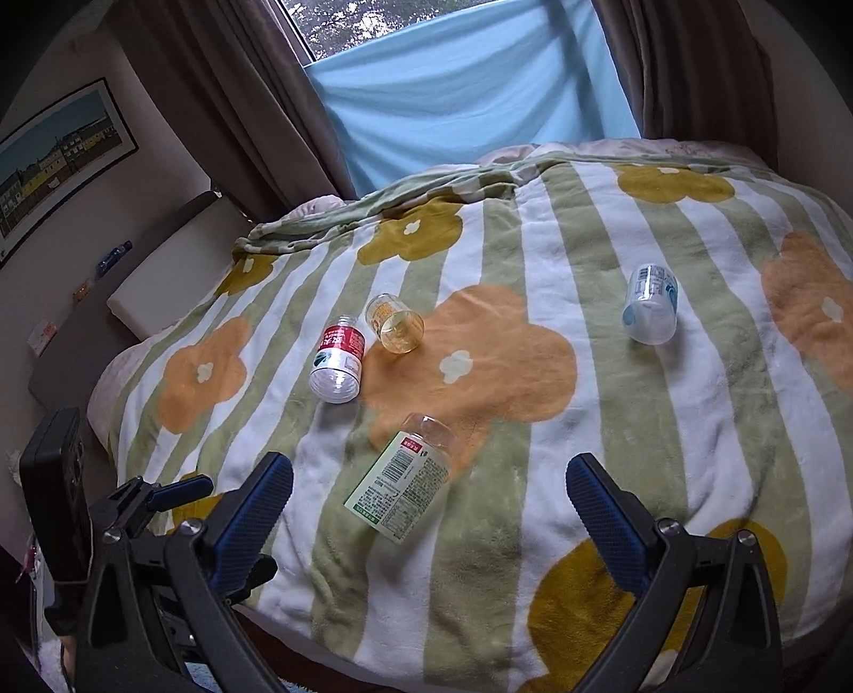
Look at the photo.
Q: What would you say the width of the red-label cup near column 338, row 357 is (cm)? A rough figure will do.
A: It's about 6 cm across.
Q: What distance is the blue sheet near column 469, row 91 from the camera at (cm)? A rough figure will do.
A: Around 80 cm.
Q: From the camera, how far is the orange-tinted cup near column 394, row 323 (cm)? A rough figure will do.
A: Looks like 40 cm.
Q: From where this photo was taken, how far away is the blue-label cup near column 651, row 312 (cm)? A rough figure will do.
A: About 26 cm from the camera.
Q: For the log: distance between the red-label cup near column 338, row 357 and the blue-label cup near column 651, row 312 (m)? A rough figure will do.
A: Somewhere around 0.35 m.
